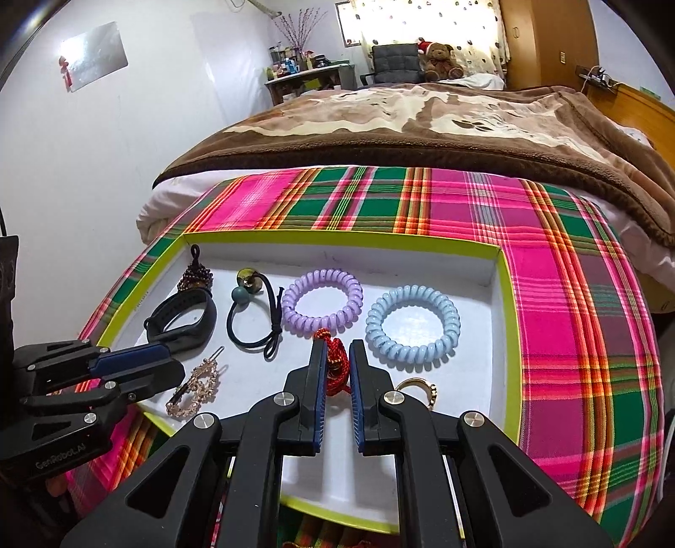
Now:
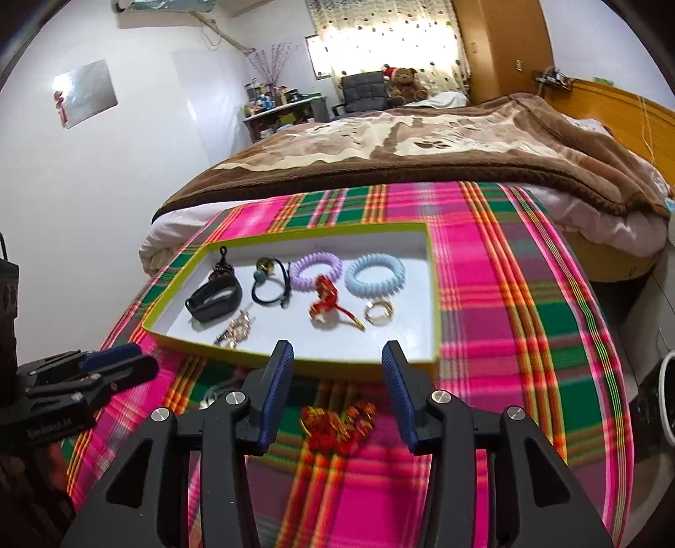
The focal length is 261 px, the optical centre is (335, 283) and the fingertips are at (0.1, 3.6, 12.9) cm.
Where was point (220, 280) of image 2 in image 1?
[191, 292]
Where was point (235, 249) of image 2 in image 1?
[220, 245]
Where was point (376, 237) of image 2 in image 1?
[422, 257]
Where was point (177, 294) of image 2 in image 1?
[142, 302]
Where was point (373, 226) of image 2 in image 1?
[419, 241]
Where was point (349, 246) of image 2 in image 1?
[378, 265]
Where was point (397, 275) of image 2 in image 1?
[448, 333]
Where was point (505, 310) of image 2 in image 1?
[582, 407]
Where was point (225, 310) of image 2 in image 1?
[190, 344]
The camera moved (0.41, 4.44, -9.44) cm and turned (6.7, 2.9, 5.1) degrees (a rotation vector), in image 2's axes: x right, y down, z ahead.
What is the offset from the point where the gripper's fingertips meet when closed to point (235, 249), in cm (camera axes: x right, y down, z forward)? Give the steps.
Same point in image 1: (220, 245)
Lens distortion: small
Without the rotation = (220, 245) rotated by (-6.7, -2.9, -5.1) degrees = (203, 286)
Parallax in y = 286 − 249 = 37 px
Pixels from centre = 286 − 283 = 3 px
Depth = (focal length × move down − pixels from centre × move ahead) / parallax = (261 × 4.44 − 3 × (-9.44)) / 37 = (1158.84 − (-28.32)) / 37 = 1187.16 / 37 = 32.1 cm
Right of the camera ≈ -13.1 cm
Down from the camera ≈ -4.4 cm
From the fingertips = (right, down, depth) − fingertips = (-13.1, -4.4, 32.1) − (0.1, 3.6, 12.9) = (-13.2, -8.0, 19.2) cm
If I closed now, would that point be between the fingertips? no
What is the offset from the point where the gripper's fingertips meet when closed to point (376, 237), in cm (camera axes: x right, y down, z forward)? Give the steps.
Same point in image 1: (422, 257)
Lens distortion: small
Without the rotation = (422, 257) rotated by (-6.7, -2.9, -5.1) degrees = (406, 281)
Parallax in y = 281 − 237 = 44 px
Pixels from centre = 281 − 283 = -2 px
Depth = (focal length × move down − pixels from centre × move ahead) / parallax = (261 × 4.44 − (-2) × (-9.44)) / 44 = (1158.84 − 18.88) / 44 = 1139.96 / 44 = 25.9 cm
Right of the camera ≈ 4.2 cm
Down from the camera ≈ -4.7 cm
From the fingertips = (right, down, depth) − fingertips = (4.2, -4.7, 25.9) − (0.1, 3.6, 12.9) = (4.1, -8.3, 13.0) cm
If I closed now, would that point be between the fingertips? no
